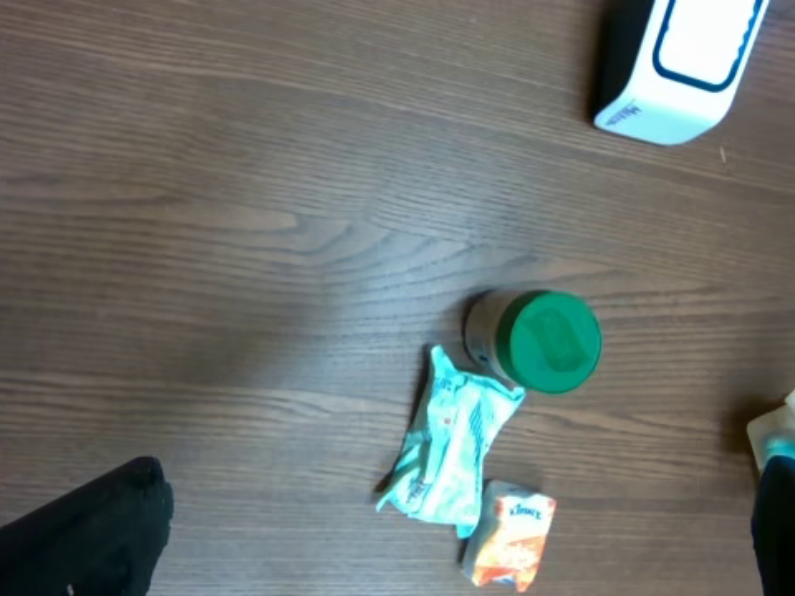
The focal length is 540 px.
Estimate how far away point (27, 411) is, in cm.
33.3
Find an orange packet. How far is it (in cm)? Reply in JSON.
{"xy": [505, 547], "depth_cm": 39.2}
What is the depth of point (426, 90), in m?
0.398
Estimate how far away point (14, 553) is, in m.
0.062
